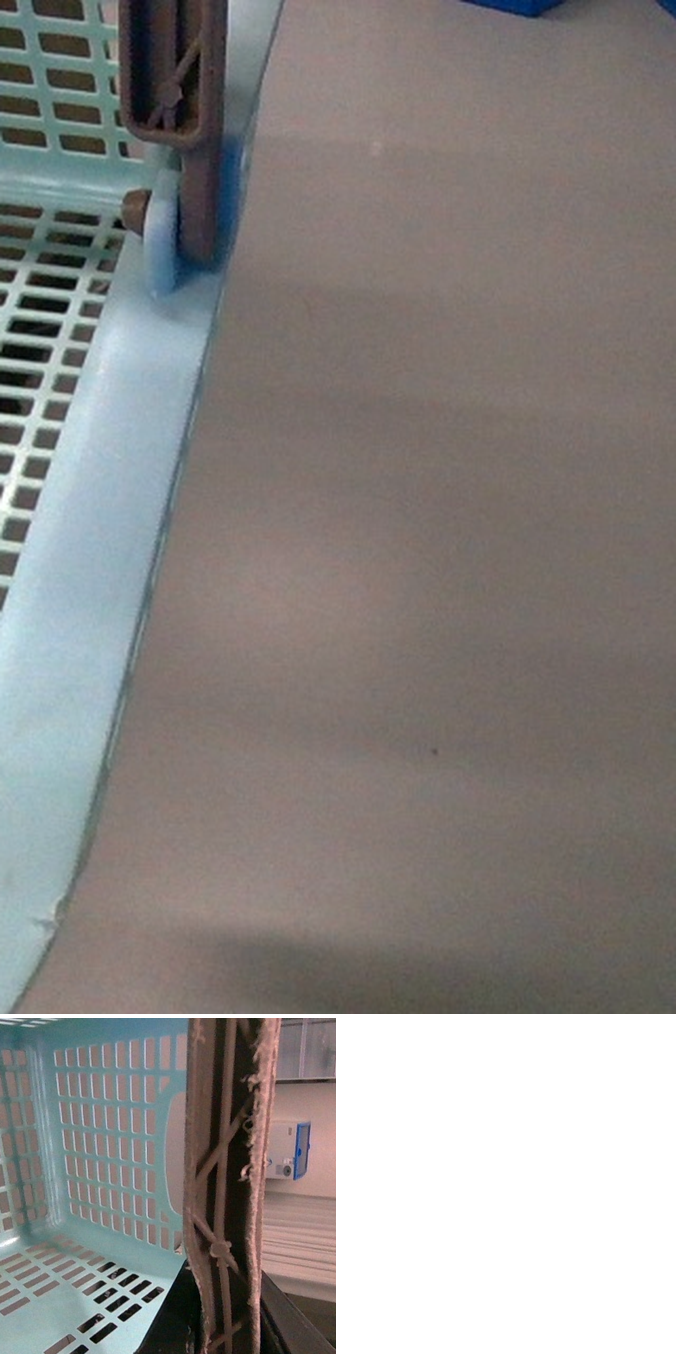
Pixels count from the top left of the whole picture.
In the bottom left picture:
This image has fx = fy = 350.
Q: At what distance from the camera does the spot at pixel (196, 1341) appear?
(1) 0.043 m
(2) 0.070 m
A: (2) 0.070 m
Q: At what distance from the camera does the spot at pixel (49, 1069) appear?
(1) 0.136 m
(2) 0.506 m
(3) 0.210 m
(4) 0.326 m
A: (4) 0.326 m
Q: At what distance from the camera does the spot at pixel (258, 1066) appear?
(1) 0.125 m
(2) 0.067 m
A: (2) 0.067 m
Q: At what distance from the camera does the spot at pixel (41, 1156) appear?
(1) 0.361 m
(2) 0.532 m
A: (1) 0.361 m
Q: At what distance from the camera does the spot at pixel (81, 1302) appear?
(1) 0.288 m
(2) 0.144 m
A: (1) 0.288 m
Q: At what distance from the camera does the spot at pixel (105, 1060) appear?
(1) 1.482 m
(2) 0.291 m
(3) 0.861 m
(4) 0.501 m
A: (2) 0.291 m
